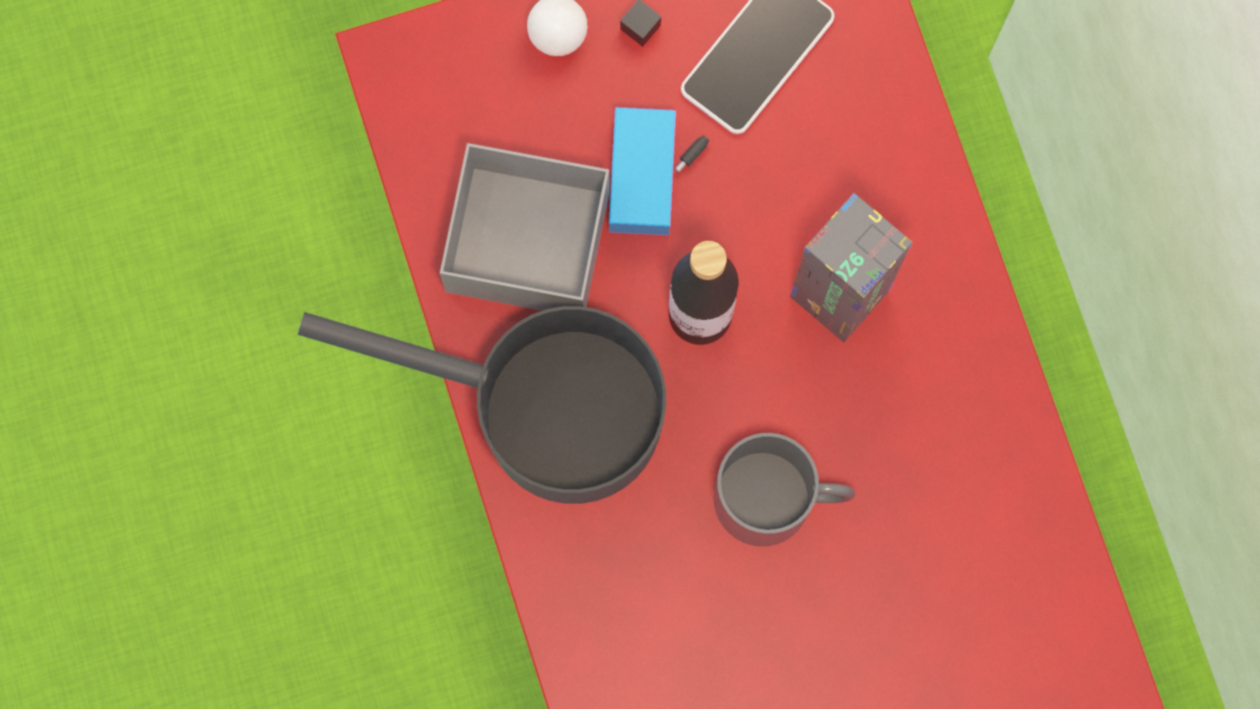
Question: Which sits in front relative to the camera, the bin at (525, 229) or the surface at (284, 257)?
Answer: bin at (525, 229)

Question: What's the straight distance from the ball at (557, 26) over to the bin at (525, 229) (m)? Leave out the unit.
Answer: 0.19

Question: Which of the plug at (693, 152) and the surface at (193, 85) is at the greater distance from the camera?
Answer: surface at (193, 85)

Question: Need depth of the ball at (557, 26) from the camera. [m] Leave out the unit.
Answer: 2.41

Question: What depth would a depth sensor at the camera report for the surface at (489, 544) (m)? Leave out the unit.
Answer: 3.27

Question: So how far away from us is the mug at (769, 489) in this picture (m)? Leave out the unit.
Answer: 2.38

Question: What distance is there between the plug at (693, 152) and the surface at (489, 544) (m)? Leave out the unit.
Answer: 0.97

